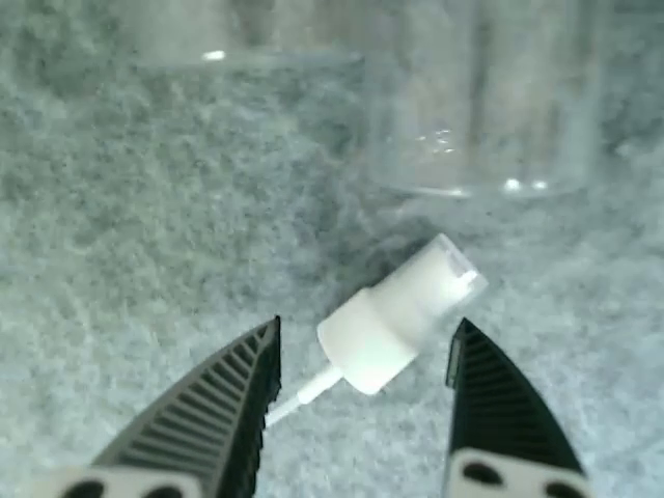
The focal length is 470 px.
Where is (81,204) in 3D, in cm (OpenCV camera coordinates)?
(-6.5, -1.3, 12.3)

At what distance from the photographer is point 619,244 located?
128 millimetres

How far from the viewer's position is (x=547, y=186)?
0.121 metres

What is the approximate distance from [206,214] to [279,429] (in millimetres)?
76

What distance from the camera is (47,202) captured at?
12.3 centimetres

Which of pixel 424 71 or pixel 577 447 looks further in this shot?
pixel 577 447

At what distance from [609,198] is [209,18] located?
0.108 metres

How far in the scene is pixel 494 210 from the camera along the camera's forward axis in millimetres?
124

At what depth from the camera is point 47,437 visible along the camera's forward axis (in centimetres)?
15.6

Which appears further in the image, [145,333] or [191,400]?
[145,333]

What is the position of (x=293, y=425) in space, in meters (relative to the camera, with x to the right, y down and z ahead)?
(-0.012, 0.056, 0.153)

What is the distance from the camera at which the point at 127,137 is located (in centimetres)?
11.6

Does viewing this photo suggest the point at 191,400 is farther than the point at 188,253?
No

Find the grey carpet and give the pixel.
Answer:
(126, 228)

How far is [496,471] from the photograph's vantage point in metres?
0.073

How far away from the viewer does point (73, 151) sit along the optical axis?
0.117m

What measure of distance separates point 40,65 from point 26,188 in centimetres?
3.2

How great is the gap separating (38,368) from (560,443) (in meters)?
0.144
